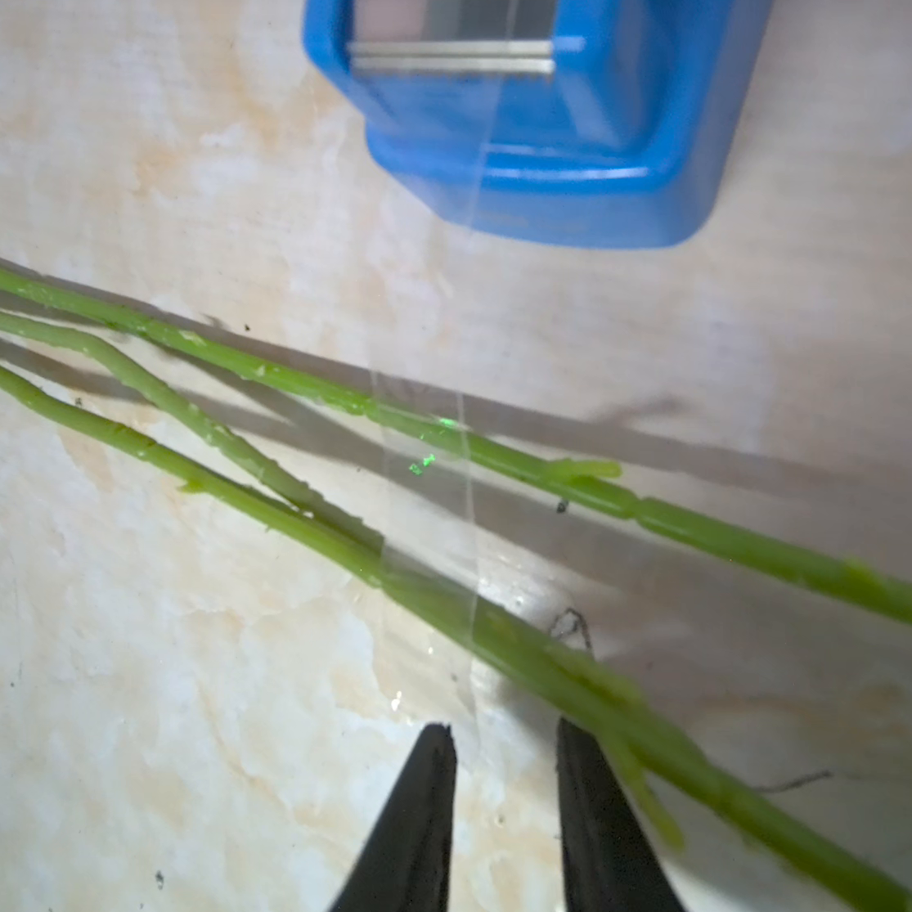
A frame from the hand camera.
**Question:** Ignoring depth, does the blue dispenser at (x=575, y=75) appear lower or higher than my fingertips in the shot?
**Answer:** Higher.

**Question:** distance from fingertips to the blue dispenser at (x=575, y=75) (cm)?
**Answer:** 9 centimetres.

